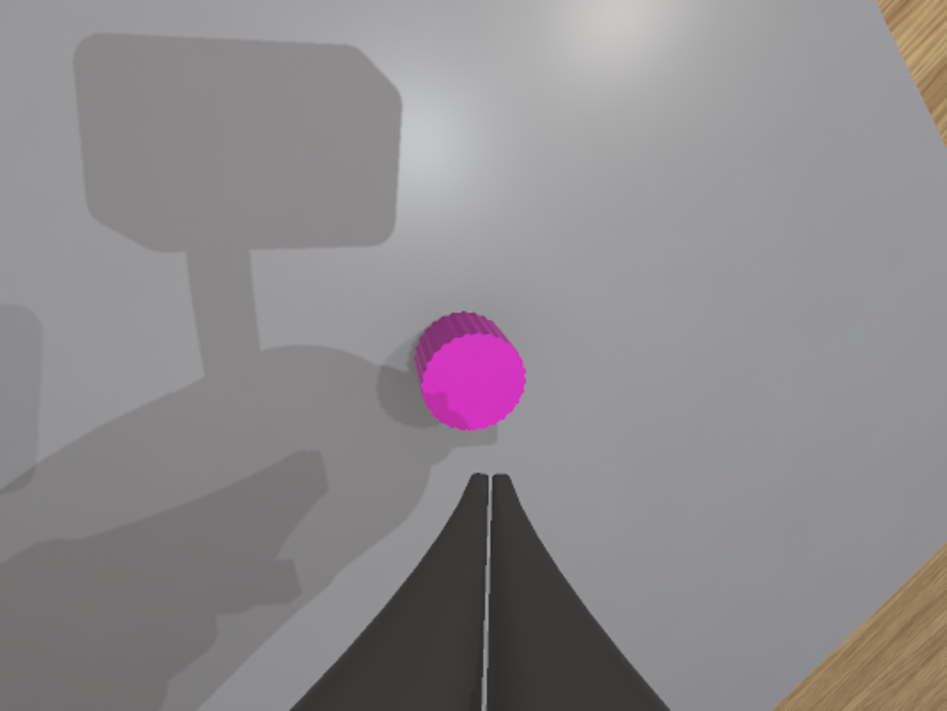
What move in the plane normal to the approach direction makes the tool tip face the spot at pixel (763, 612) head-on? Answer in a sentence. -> Go 144 mm to the right and 171 mm down.
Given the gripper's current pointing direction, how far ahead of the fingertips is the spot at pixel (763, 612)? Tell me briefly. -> 98 mm or so.
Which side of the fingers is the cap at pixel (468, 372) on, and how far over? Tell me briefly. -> Something like 8 mm to the left.
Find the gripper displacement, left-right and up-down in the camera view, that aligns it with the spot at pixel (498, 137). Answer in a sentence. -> It needs 2 mm to the right and 69 mm up.
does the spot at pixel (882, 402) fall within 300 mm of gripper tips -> Yep.
